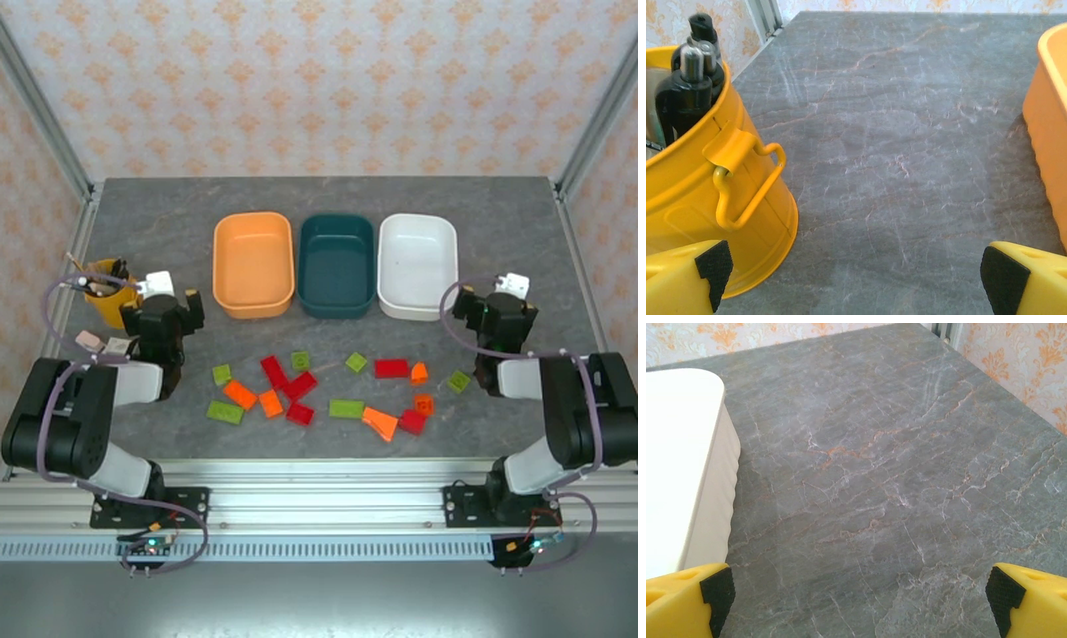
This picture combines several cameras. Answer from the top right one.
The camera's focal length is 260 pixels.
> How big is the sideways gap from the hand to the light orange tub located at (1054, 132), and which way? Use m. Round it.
0.12 m to the right
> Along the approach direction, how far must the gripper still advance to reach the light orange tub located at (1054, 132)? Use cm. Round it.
8 cm
